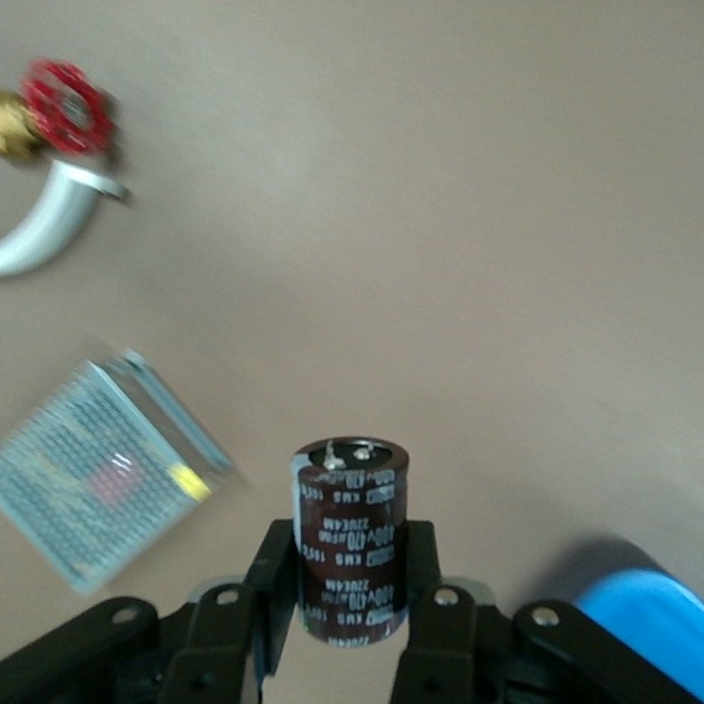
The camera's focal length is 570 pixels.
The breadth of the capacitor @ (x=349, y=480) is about 0.03 m.
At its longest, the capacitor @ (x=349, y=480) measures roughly 0.05 m.
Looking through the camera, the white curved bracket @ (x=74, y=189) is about 0.34 m away.
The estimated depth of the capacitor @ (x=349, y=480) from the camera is 0.13 m.
